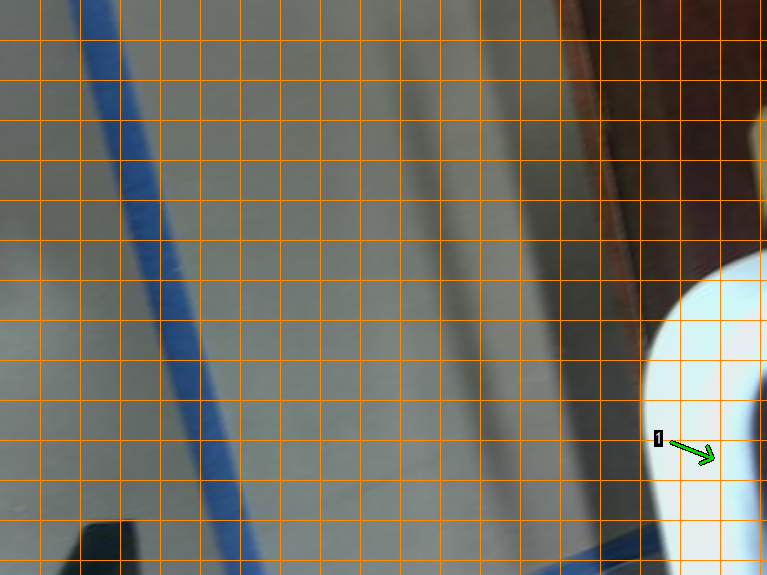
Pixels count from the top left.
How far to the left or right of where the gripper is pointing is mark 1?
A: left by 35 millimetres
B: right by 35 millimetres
B

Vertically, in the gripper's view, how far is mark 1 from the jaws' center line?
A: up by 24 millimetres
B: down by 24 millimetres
A

